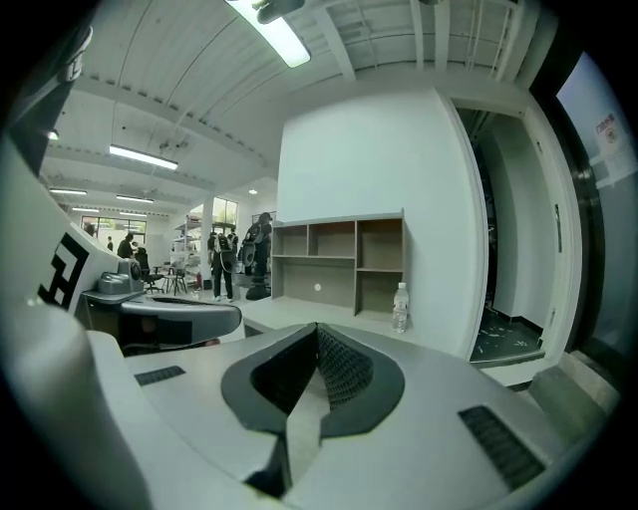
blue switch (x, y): No blue switch visible
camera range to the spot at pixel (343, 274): 947 millimeters
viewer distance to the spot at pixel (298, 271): 1097 millimeters
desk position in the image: (298, 316)
